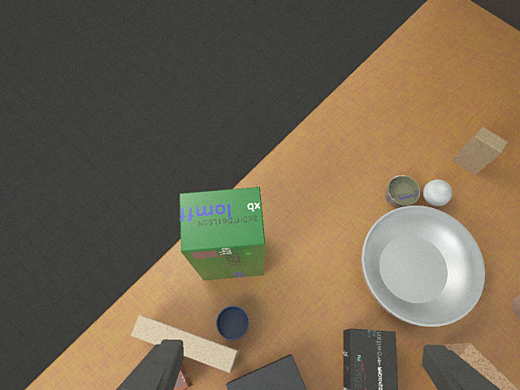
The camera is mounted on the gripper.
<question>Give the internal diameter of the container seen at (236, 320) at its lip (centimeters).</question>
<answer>3.2cm</answer>
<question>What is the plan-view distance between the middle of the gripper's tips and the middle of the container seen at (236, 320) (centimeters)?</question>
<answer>5.2cm</answer>
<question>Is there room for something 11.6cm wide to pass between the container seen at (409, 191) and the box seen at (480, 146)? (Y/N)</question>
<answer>N</answer>
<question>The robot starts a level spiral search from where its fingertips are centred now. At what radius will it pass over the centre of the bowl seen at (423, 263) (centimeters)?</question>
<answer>18.1cm</answer>
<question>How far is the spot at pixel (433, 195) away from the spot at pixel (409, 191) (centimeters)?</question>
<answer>3.3cm</answer>
